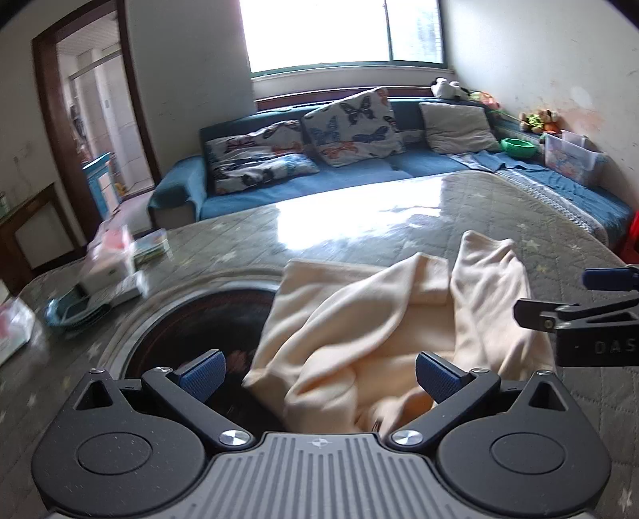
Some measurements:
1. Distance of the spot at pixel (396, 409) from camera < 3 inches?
no
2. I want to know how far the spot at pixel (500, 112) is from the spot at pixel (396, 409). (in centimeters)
approx. 267.7 centimeters
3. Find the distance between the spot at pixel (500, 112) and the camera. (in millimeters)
approx. 1851 millimeters
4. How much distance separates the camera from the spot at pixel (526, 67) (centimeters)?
approx. 145.7 centimeters
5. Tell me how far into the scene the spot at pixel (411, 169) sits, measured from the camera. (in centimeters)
approx. 157.2 centimeters
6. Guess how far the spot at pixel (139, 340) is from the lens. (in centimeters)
approx. 29.9 centimeters
